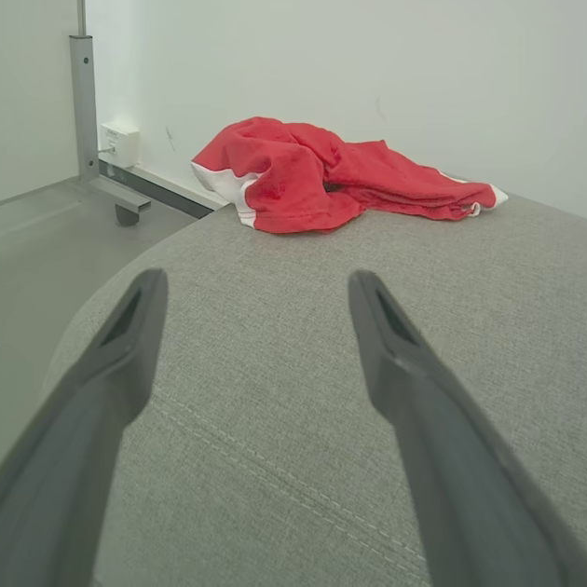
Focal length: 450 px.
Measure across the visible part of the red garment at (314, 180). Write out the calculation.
Actual span ≈ 29.8 cm
Opposite edges: (192, 164), (494, 206)
Span in pixels = sqrt((494 - 192)^2 + (206 - 164)^2) = 305 px
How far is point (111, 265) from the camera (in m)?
0.90
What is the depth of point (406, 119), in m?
0.74
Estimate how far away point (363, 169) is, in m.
0.43
